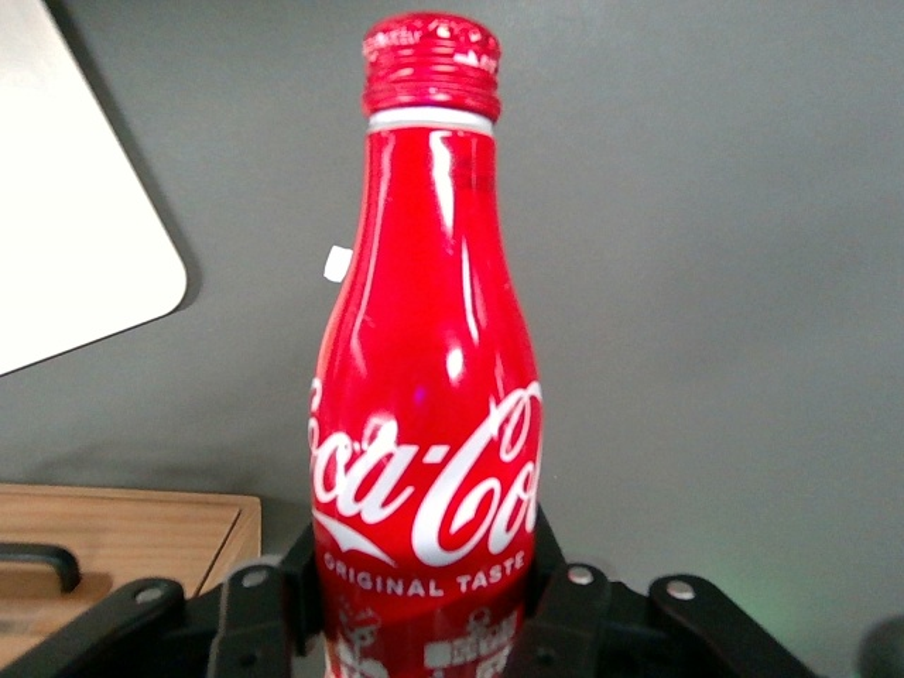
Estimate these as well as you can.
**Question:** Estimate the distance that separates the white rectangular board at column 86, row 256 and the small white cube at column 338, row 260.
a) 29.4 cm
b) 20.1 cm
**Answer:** b)

